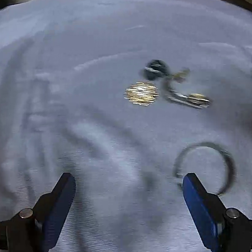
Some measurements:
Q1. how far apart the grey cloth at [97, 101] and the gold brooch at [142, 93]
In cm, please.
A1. 5.9 centimeters.

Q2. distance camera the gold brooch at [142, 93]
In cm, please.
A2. 23.8 centimeters.

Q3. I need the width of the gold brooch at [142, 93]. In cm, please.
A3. 4.5 centimeters.

